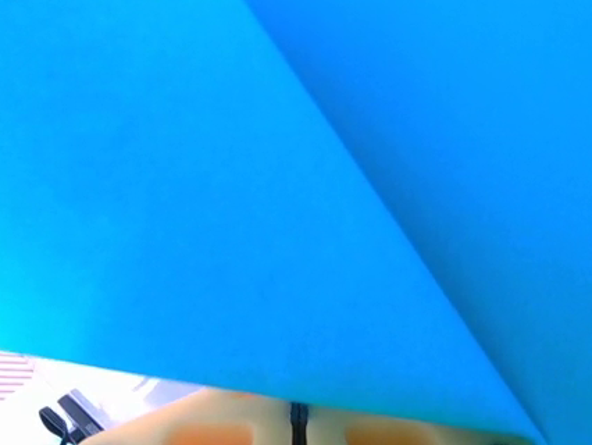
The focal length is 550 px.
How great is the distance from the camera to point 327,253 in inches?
2.49

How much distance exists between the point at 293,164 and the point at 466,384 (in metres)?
0.033

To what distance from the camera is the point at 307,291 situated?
6.3 centimetres

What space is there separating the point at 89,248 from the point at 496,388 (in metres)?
0.050

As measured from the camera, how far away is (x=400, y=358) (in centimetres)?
6.5

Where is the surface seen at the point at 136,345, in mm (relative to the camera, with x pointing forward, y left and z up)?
(64, 18, -14)

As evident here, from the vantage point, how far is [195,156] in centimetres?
6.1

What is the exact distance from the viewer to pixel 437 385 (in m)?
0.065

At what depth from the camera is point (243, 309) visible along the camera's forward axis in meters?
0.063

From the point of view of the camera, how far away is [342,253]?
0.207 feet

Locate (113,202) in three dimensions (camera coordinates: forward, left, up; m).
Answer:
(0.061, 0.020, 0.002)

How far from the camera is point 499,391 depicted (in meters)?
0.065

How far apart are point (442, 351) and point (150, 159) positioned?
4.0cm

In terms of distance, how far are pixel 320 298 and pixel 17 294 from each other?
0.035m
